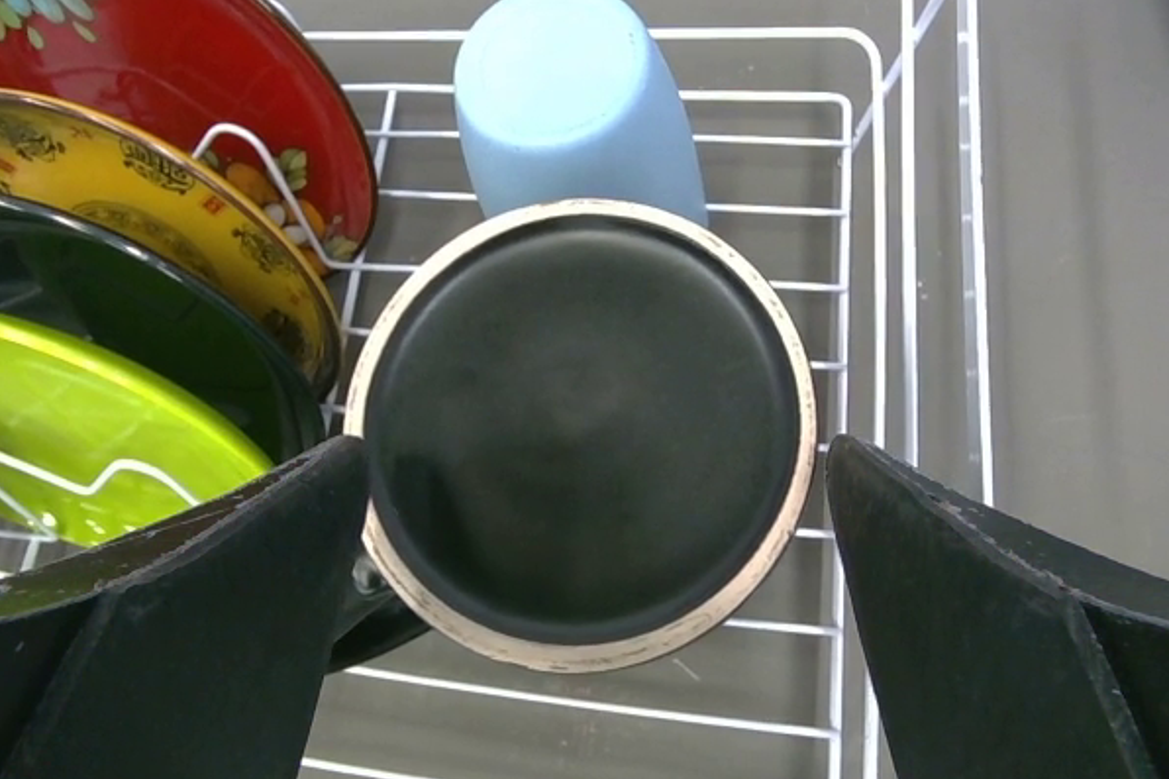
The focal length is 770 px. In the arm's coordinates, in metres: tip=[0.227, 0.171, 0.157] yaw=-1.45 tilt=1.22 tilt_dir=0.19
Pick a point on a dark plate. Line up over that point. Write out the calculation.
Dark plate: pixel (63, 273)
Going straight down, the gripper lands at: (608, 465)
Error right in the picture ≈ -0.165 m
Error up in the picture ≈ 0.062 m
Picture right, in the arm's axes = (cos(yaw), sin(yaw)) = (cos(-1.45), sin(-1.45)) = (0.121, -0.993)
Picture up, in the arm's axes = (-sin(yaw), cos(yaw)) = (0.993, 0.121)
Move = error right × picture right + error up × picture up = -0.165 × (0.121, -0.993) + 0.062 × (0.993, 0.121) = (0.042, 0.171) m
Goal = tip + move = (0.227, 0.171) + (0.042, 0.171) = (0.269, 0.342) m
Length of the move = √(0.042² + 0.171²) = 0.176 m
Lined up before moving (within 0.02 m)? 0.176 ≥ 0.02, so no
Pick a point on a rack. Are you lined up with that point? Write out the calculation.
Rack: pixel (844, 183)
Going straight down, the gripper lands at: (608, 465)
Error right in the picture ≈ 0.075 m
Error up in the picture ≈ 0.135 m
Picture right, in the arm's axes = (cos(yaw), sin(yaw)) = (cos(-1.45), sin(-1.45)) = (0.121, -0.993)
Picture up, in the arm's axes = (-sin(yaw), cos(yaw)) = (0.993, 0.121)
Move = error right × picture right + error up × picture up = 0.075 × (0.121, -0.993) + 0.135 × (0.993, 0.121) = (0.143, -0.058) m
Goal = tip + move = (0.227, 0.171) + (0.143, -0.058) = (0.370, 0.113) m
Length of the move = √(0.143² + (-0.058)²) = 0.154 m
Lined up (within 0.02 m)? 0.154 ≥ 0.02, so no
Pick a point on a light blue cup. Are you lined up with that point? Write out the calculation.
Light blue cup: pixel (569, 106)
Going straight down, the gripper lands at: (608, 465)
Error right in the picture ≈ -0.010 m
Error up in the picture ≈ 0.091 m
Picture right, in the arm's axes = (cos(yaw), sin(yaw)) = (cos(-1.45), sin(-1.45)) = (0.121, -0.993)
Picture up, in the arm's axes = (-sin(yaw), cos(yaw)) = (0.993, 0.121)
Move = error right × picture right + error up × picture up = -0.010 × (0.121, -0.993) + 0.091 × (0.993, 0.121) = (0.089, 0.021) m
Goal = tip + move = (0.227, 0.171) + (0.089, 0.021) = (0.316, 0.192) m
Length of the move = √(0.089² + 0.021²) = 0.091 m
Lined up (within 0.02 m)? 0.091 ≥ 0.02, so no
